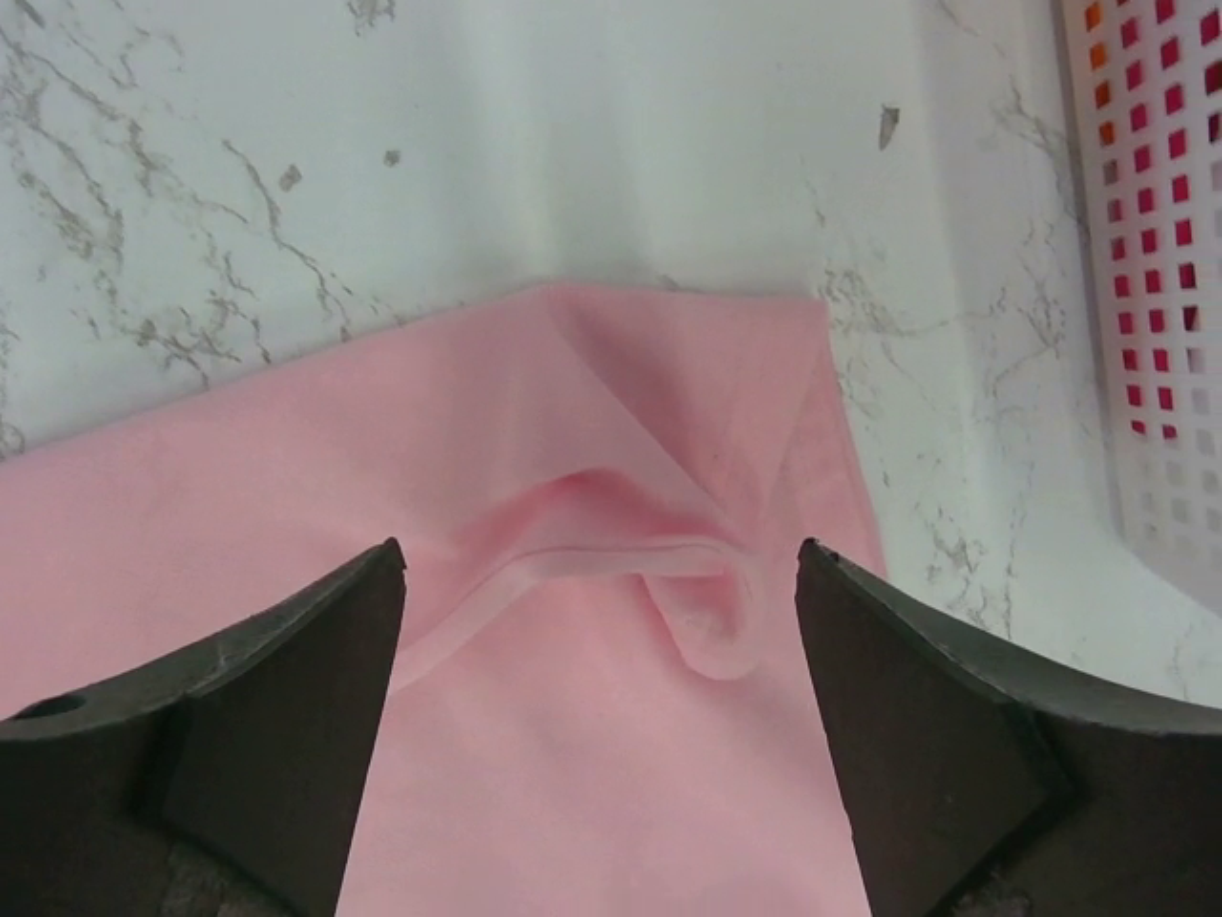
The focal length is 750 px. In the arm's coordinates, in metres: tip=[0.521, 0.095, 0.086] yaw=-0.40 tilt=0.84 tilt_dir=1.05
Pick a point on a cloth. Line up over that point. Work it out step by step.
Cloth: at (600, 469)
Going straight down, the gripper lands at: (571, 528)
Error right in the picture ≈ 0.009 m
Error up in the picture ≈ 0.017 m
Picture right, in the arm's axes = (cos(yaw), sin(yaw)) = (cos(-0.40), sin(-0.40)) = (0.921, -0.389)
Picture up, in the arm's axes = (-sin(yaw), cos(yaw)) = (0.389, 0.921)
Move = error right × picture right + error up × picture up = 0.009 × (0.921, -0.389) + 0.017 × (0.389, 0.921) = (0.015, 0.012) m
New position = tip + move = (0.521, 0.095) + (0.015, 0.012) = (0.536, 0.107) m
Length of the move = √(0.015² + 0.012²) = 0.019 m
Lined up before the move (within 0.02 m)? 0.019 < 0.02, so yes
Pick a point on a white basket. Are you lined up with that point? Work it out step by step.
White basket: at (1142, 56)
Going straight down, the gripper lands at: (571, 528)
Error right in the picture ≈ 0.140 m
Error up in the picture ≈ 0.120 m
Picture right, in the arm's axes = (cos(yaw), sin(yaw)) = (cos(-0.40), sin(-0.40)) = (0.921, -0.389)
Picture up, in the arm's axes = (-sin(yaw), cos(yaw)) = (0.389, 0.921)
Move = error right × picture right + error up × picture up = 0.140 × (0.921, -0.389) + 0.120 × (0.389, 0.921) = (0.176, 0.056) m
New position = tip + move = (0.521, 0.095) + (0.176, 0.056) = (0.697, 0.151) m
Length of the move = √(0.176² + 0.056²) = 0.185 m
Lined up (within 0.02 m)? 0.185 ≥ 0.02, so no
